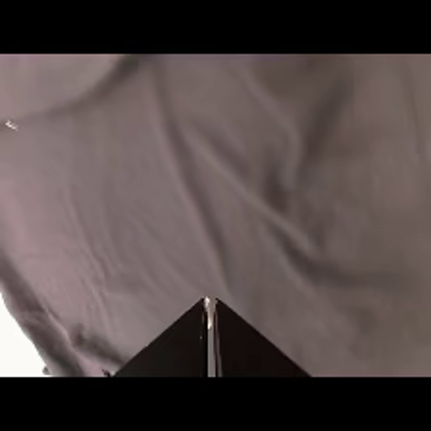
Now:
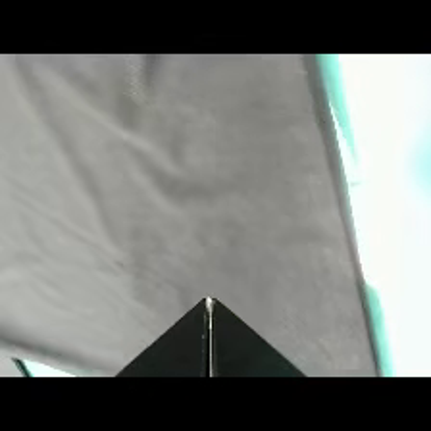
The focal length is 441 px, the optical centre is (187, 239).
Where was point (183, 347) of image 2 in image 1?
on the gripper
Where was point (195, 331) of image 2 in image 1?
on the gripper
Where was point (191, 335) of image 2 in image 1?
on the gripper
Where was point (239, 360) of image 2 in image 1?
on the gripper
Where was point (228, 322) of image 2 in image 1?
on the gripper
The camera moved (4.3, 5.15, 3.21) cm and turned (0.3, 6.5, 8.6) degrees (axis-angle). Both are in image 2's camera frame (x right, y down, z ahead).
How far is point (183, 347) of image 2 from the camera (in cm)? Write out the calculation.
Same point in image 1: it moves with the camera, so can't triangulate
Estimated depth ~ 12.2 cm
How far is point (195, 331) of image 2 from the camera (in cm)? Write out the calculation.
Same point in image 1: it moves with the camera, so can't triangulate
Estimated depth ~ 13.3 cm
